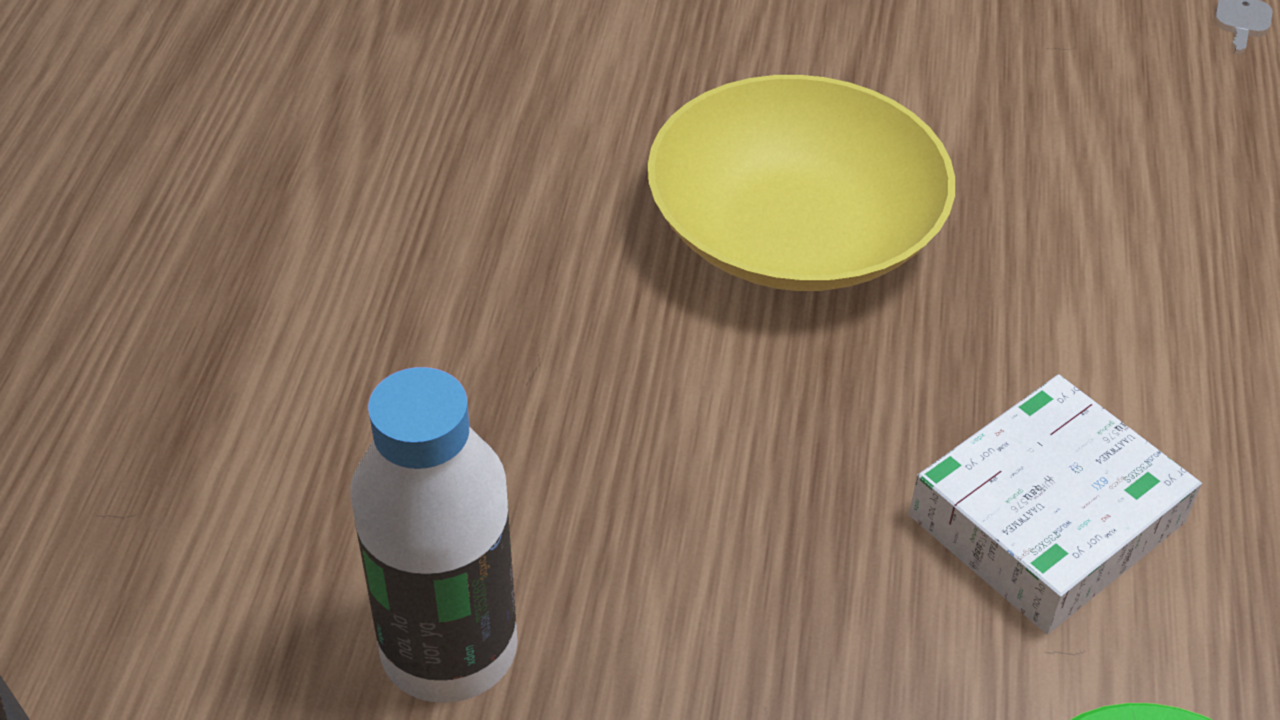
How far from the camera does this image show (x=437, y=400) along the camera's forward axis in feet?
1.698

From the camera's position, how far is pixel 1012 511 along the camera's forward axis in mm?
626

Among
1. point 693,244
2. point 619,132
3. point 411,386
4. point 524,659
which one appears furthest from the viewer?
point 619,132

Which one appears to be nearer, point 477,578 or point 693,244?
point 477,578

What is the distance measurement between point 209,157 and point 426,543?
1.088 feet

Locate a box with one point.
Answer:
(1053,501)

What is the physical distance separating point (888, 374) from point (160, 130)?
1.196 ft

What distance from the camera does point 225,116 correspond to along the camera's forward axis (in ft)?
2.662

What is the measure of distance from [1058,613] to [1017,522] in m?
0.036

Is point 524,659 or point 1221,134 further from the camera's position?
point 1221,134

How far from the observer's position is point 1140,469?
2.100 ft

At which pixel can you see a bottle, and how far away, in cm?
[434,540], 52.9 cm

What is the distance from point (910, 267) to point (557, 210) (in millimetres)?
161

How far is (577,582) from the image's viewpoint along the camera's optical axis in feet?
2.080

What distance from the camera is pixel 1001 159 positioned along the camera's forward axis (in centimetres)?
79.8

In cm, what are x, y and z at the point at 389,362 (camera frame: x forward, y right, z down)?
(70.7, -10.5, 0.1)

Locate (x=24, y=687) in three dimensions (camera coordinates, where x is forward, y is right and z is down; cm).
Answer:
(60.1, -21.9, 11.6)

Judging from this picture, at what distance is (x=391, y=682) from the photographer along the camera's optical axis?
60.4 cm

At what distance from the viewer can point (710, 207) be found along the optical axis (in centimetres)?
76.5
